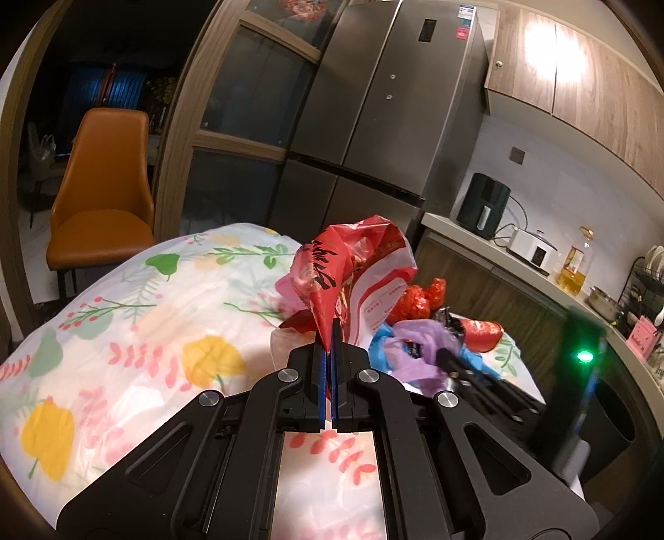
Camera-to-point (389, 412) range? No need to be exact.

6 centimetres

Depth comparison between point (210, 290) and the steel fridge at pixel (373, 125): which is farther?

The steel fridge at pixel (373, 125)

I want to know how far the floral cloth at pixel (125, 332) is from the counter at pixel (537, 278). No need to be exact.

111 centimetres

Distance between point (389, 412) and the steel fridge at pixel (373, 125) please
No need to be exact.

104 centimetres

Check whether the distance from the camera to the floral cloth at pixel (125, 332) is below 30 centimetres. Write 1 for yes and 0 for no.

1

